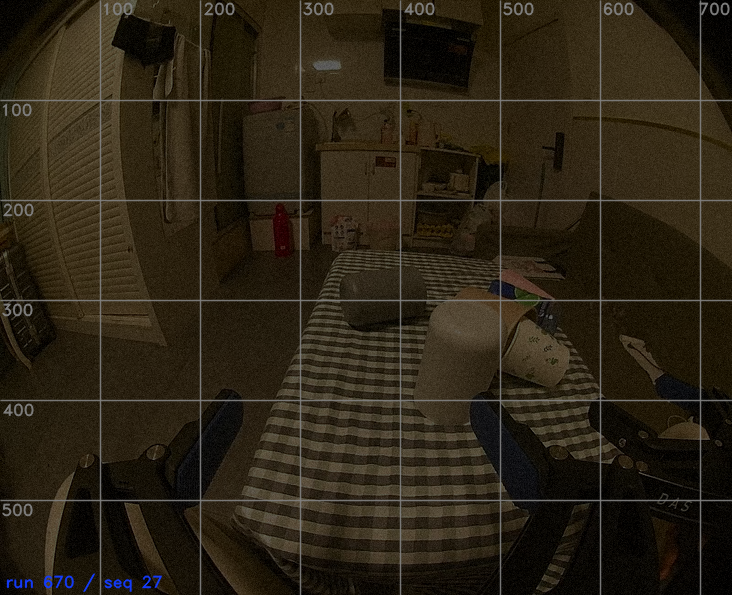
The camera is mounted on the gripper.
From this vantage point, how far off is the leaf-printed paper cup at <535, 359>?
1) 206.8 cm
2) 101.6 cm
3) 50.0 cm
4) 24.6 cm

4) 24.6 cm

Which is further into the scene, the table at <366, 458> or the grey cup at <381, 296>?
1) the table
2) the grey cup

2) the grey cup

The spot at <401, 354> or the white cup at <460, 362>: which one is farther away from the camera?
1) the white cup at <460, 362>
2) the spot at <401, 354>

2) the spot at <401, 354>

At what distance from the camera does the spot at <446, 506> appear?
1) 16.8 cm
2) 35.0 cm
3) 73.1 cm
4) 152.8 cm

1) 16.8 cm

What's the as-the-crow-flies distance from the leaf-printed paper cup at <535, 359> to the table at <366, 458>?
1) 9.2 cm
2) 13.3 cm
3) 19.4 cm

3) 19.4 cm

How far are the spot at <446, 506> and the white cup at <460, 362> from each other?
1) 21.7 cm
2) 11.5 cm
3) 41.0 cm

2) 11.5 cm

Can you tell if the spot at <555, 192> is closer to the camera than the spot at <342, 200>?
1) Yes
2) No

1) Yes

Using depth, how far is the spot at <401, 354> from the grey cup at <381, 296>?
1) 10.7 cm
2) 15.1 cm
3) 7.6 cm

3) 7.6 cm

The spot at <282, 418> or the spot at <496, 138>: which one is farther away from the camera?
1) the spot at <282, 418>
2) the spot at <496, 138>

2) the spot at <496, 138>

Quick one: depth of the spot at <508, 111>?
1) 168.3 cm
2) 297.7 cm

1) 168.3 cm

